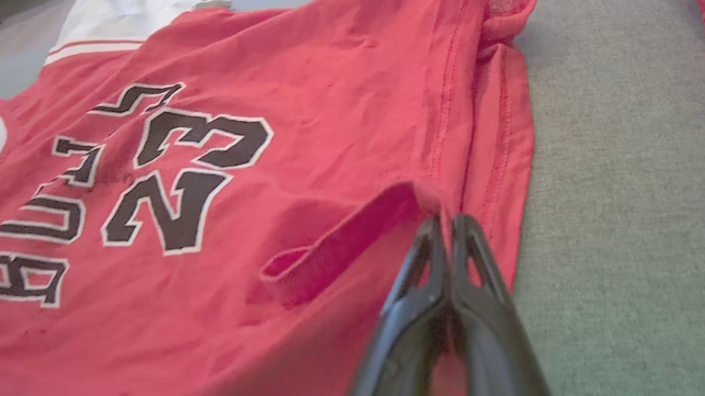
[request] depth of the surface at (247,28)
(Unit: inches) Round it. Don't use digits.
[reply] Twelve inches.
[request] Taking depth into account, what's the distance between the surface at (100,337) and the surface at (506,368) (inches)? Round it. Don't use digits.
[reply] Eight inches.
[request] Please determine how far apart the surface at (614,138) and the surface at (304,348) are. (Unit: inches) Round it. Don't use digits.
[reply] Six inches.
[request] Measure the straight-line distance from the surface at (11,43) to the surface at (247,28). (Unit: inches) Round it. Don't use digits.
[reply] Seventy-seven inches.
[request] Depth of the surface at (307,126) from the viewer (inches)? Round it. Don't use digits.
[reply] Ten inches.
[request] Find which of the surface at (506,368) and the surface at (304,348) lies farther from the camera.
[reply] The surface at (304,348).
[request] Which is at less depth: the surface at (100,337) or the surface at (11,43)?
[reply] The surface at (100,337).
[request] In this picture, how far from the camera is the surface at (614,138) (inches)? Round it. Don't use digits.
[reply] Seven inches.
